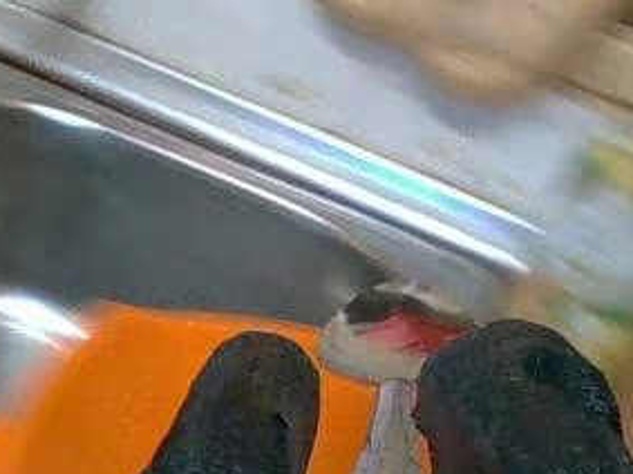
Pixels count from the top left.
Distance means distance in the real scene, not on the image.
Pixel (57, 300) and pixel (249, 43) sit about 22 centimeters from each other.
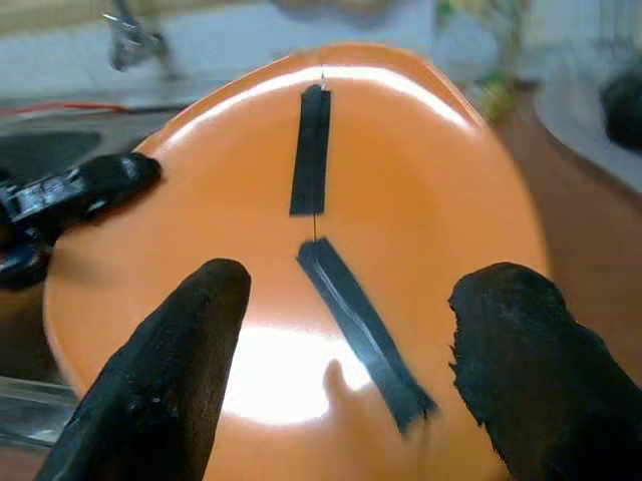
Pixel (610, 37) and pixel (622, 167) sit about 26 centimeters from each other.
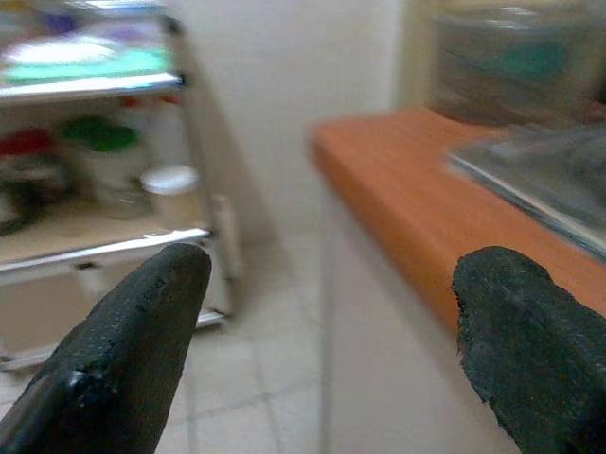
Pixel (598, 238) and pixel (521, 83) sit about 19 centimeters from each other.
